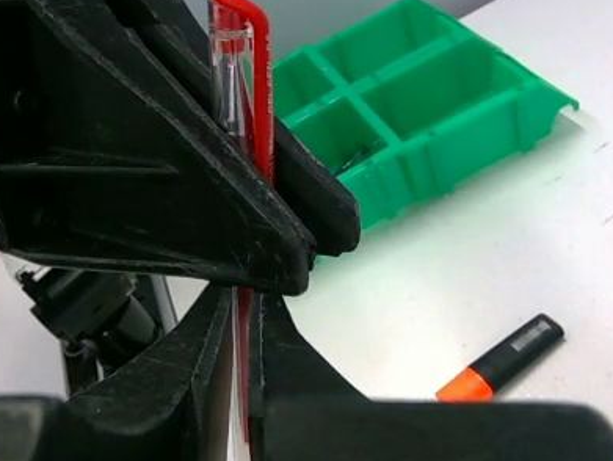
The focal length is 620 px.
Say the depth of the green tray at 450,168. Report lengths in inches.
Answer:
23.0 in
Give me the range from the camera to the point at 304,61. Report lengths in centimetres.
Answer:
70.4 cm
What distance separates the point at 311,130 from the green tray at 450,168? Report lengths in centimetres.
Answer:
14.4 cm
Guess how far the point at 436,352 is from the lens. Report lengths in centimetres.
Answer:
49.5 cm
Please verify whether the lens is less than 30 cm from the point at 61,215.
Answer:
yes
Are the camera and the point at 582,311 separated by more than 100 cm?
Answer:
no
